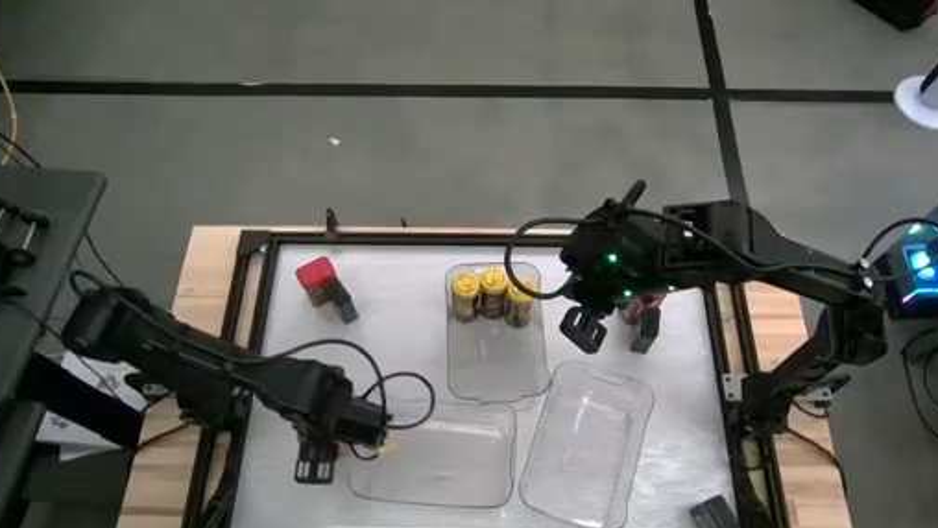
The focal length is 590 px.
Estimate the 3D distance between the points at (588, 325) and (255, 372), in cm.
39.7
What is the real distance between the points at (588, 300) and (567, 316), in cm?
4.0
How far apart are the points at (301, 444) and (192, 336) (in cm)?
28.2
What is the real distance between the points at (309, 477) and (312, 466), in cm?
1.6
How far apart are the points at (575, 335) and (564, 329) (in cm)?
1.4
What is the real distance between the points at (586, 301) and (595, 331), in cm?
3.9
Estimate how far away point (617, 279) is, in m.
0.67
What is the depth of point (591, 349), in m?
0.69
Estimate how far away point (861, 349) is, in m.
0.66
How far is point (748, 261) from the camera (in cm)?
55.4
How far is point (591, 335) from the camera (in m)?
0.68
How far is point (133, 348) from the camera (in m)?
0.66
